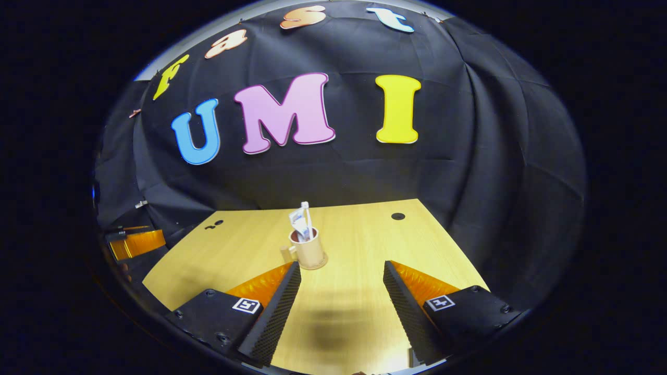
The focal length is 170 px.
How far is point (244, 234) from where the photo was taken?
0.568 m

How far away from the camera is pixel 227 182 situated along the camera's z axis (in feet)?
2.209

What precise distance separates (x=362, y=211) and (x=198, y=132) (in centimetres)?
82.9

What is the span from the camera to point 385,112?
522 millimetres

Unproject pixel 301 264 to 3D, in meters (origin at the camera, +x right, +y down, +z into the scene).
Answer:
(-0.087, 0.221, 0.403)

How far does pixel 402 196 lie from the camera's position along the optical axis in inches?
27.77

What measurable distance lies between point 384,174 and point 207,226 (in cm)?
86.0

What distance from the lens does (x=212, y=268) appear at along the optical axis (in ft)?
1.211

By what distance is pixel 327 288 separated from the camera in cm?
32.1

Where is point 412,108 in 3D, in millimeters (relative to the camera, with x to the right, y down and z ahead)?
(291, -356, 505)

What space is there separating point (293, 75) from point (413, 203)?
764 millimetres

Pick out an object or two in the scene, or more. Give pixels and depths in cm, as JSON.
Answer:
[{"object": "wooden tabletop", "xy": [359, 234], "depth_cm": 52.2}, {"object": "white toothpaste tube", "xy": [298, 223], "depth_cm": 38.0}, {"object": "beige ceramic cup", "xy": [308, 253], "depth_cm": 38.6}]

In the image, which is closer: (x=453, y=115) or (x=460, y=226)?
(x=453, y=115)

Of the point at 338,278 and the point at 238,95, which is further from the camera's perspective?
the point at 238,95

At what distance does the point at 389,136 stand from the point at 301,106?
0.342 metres

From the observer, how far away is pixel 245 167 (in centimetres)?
63.1

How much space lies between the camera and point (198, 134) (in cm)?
51.5

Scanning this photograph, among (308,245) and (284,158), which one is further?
(284,158)
